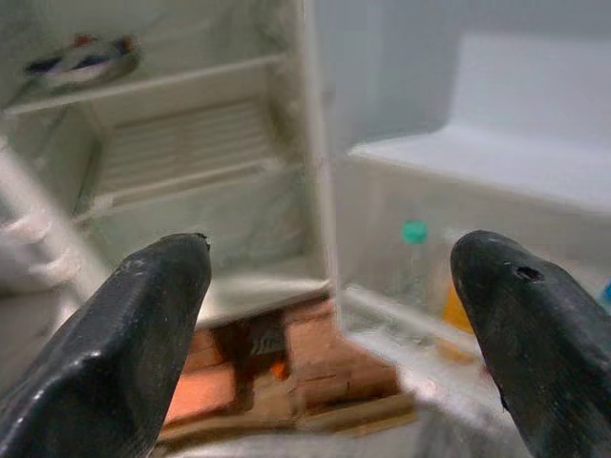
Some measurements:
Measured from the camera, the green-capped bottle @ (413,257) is 46.0 cm away.
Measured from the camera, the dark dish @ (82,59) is 50.5 cm away.
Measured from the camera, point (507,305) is 7.7 cm away.
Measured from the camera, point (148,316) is 6.5 cm away.
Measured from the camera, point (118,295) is 6.6 cm away.
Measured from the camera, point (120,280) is 7.0 cm away.
